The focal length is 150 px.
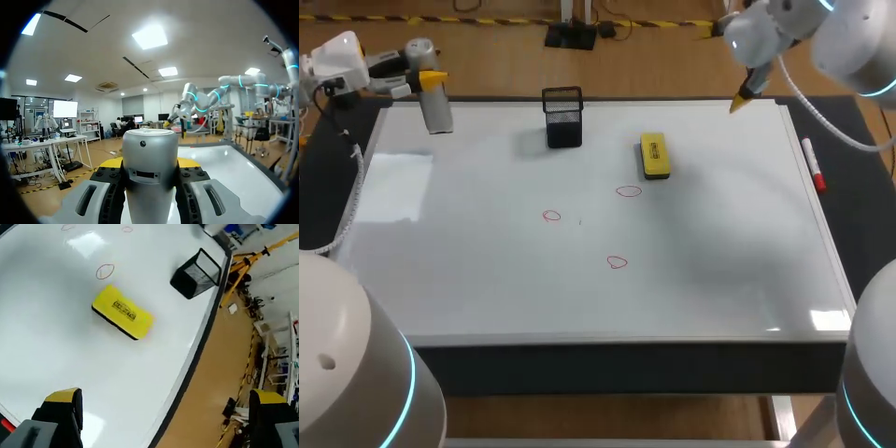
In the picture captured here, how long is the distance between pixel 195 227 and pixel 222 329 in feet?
4.606

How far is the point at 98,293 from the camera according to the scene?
0.263 m

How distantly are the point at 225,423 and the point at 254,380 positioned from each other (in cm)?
92.7

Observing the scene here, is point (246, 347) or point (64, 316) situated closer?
point (64, 316)

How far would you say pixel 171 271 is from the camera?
35.8cm

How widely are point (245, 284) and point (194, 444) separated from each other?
8.155ft

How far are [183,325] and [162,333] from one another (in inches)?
2.48

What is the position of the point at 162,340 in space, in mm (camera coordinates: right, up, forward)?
(27, -9, 306)

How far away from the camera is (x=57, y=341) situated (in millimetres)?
216

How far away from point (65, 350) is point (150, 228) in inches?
15.55

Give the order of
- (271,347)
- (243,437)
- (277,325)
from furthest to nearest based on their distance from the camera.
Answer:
(271,347), (277,325), (243,437)

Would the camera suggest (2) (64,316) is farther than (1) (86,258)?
No

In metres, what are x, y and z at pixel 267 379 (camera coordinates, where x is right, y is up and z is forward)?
(2.229, -0.897, 2.113)

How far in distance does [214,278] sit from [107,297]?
0.783ft

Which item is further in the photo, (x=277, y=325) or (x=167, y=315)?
(x=277, y=325)

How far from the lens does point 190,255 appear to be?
16.23 inches

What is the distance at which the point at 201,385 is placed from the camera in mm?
1344

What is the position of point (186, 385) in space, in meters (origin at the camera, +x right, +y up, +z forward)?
(0.082, -0.116, 0.320)

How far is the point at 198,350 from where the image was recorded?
1.160 feet

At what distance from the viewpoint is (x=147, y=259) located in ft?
1.083

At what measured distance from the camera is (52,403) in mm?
66

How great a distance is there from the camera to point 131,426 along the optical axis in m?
0.240

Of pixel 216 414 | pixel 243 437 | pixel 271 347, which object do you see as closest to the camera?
pixel 216 414
